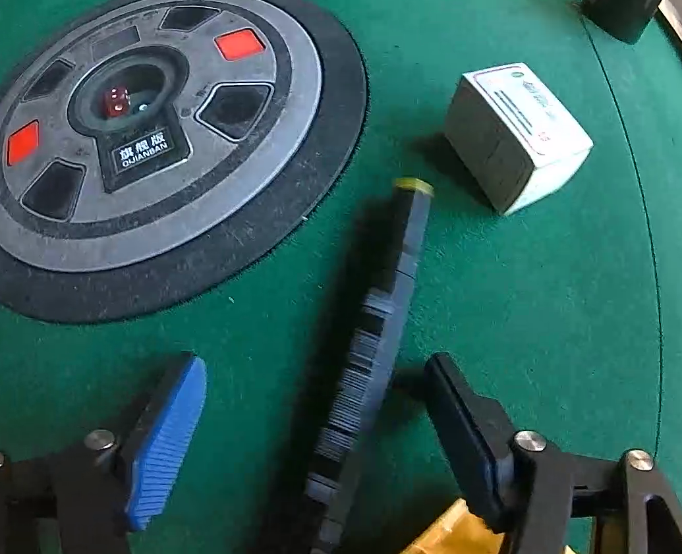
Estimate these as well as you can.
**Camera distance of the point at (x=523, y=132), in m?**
approximately 0.124 meters

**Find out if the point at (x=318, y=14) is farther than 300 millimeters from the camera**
no

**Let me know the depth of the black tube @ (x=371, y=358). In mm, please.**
approximately 111 millimeters

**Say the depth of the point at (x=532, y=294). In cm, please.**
approximately 14.1 centimeters

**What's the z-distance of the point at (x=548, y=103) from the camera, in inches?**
approximately 5.1 inches

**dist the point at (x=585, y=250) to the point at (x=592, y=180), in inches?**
approximately 1.6 inches

